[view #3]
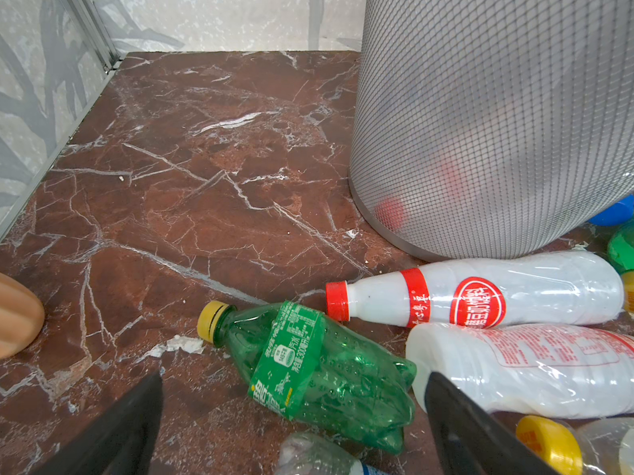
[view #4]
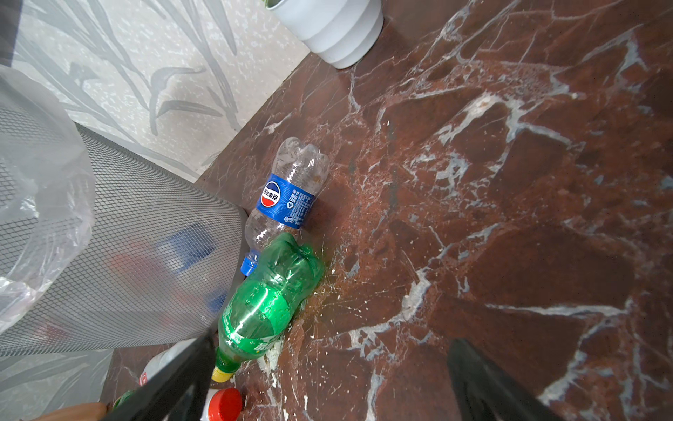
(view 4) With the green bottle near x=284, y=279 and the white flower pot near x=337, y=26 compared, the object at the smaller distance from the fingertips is the green bottle.
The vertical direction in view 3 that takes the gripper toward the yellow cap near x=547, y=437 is down.
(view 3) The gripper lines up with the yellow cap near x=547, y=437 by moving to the right.
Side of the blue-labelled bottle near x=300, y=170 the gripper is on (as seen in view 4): right
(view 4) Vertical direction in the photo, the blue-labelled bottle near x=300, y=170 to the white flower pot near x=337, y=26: up.
